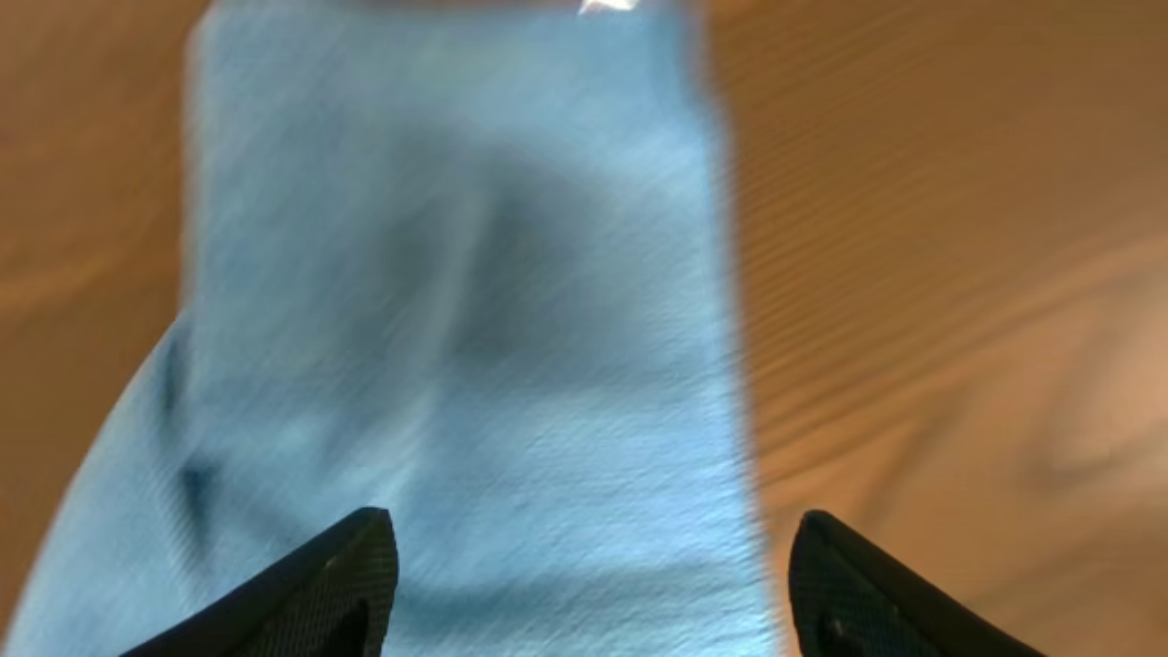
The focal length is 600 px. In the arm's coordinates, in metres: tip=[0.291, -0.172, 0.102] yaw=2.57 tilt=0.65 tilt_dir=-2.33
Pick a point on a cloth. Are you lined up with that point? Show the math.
Cloth: pixel (444, 356)
Where the gripper would land if lowered vertically: (537, 485)
Error right in the image ≈ -0.034 m
Error up in the image ≈ 0.045 m
Image right, in the arm's axes = (cos(yaw), sin(yaw)) = (cos(2.57), sin(2.57)) = (-0.841, 0.541)
Image up, in the arm's axes = (-sin(yaw), cos(yaw)) = (-0.541, -0.841)
Move = error right * image right + error up * image up = -0.034 * (-0.841, 0.541) + 0.045 * (-0.541, -0.841) = (0.004, -0.056) m
New position = tip + move = (0.291, -0.172) + (0.004, -0.056) = (0.295, -0.228) m
Length of the move = sqrt(0.004^2 + (-0.056)^2) = 0.056 m
Lined up (within 0.02 m)? 0.056 >= 0.02, so no
